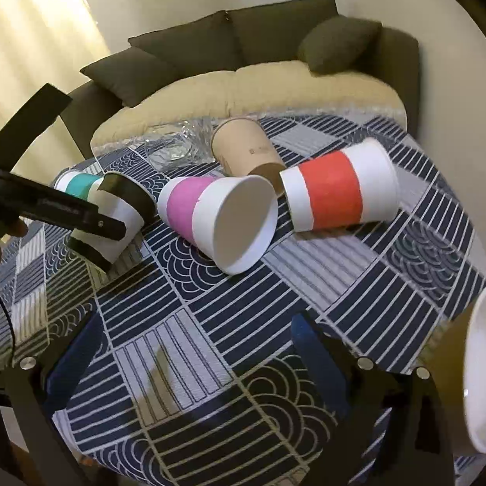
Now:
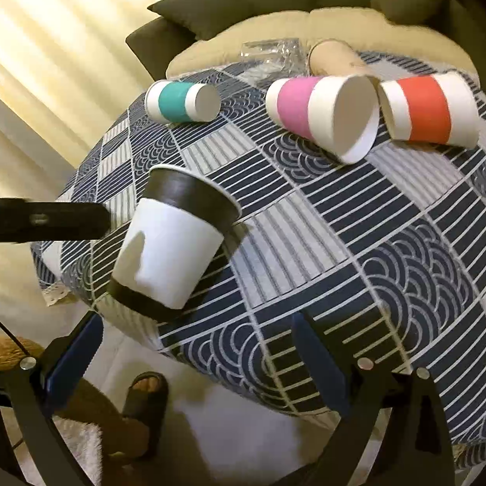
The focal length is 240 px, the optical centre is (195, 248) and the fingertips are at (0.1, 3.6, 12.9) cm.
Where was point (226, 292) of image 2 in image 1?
[123, 410]
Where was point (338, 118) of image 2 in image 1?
[220, 232]
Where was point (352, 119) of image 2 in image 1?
[242, 226]
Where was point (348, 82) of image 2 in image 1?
[235, 189]
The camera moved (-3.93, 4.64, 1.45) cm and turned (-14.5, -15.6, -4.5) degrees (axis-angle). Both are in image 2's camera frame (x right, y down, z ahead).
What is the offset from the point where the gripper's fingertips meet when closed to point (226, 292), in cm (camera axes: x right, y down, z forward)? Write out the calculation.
Match in image 1: (123, 410)
Lens distortion: too large to triangulate
Depth ≈ 16.6 cm
Right of the camera = (x − centre x) × depth / focal length = (226 − 195) × 16.6 / 240 = 2.1 cm
Down from the camera = (y − centre y) × depth / focal length = (292 − 248) × 16.6 / 240 = 3.0 cm
Offset = (right, down, depth) − fingertips = (2.1, 3.0, 16.6) − (0.1, 3.6, 12.9) = (2.0, -0.6, 3.7) cm
Between the fingers? no
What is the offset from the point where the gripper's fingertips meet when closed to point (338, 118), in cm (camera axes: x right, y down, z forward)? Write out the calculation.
Match in image 1: (220, 232)
Lens distortion: too large to triangulate
Depth ≈ 12.8 cm
Right of the camera ≈ 10.1 cm
Down from the camera ≈ -9.2 cm
Offset = (right, down, depth) − fingertips = (10.1, -9.2, 12.8) − (0.1, 3.6, 12.9) = (10.0, -12.8, -0.1) cm
Between the fingers? no
